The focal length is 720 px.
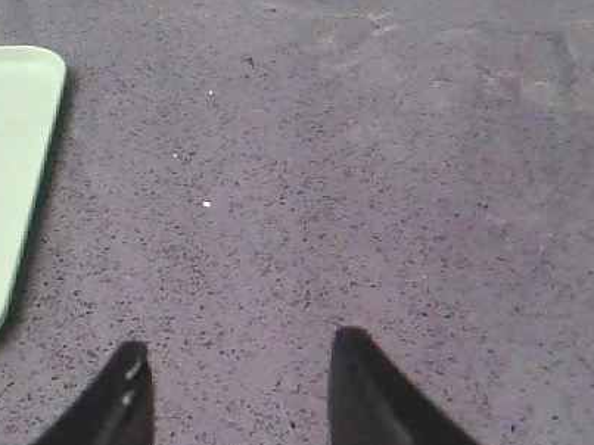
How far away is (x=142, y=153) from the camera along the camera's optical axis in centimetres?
44.0

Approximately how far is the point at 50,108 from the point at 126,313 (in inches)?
6.93

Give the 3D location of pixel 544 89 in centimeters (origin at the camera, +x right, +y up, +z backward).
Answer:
(16.5, 9.0, -50.0)

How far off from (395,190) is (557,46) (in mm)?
205

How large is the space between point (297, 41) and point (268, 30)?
0.03 metres

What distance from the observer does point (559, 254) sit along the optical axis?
396 millimetres

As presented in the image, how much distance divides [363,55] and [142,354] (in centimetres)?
44.6

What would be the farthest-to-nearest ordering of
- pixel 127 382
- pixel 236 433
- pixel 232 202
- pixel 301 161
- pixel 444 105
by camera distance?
pixel 444 105, pixel 301 161, pixel 232 202, pixel 236 433, pixel 127 382

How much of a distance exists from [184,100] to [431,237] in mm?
190

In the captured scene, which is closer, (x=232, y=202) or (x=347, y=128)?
(x=232, y=202)

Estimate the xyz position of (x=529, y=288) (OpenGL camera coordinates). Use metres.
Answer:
(0.116, -0.032, -0.379)

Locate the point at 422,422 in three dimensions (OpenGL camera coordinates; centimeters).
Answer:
(1.4, -2.3, -8.7)

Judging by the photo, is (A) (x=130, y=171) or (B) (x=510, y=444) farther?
(A) (x=130, y=171)

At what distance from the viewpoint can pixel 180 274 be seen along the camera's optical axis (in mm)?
375

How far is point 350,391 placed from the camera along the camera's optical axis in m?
0.10

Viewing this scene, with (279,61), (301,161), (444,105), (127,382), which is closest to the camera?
(127,382)

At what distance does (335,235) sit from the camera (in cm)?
39.9

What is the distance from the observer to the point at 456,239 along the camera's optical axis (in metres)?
0.40

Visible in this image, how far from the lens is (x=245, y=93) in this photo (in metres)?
0.49

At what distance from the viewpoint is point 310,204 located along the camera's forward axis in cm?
41.6

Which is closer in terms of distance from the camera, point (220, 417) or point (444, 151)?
point (220, 417)

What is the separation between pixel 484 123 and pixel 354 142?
0.09 meters

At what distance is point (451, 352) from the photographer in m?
0.35
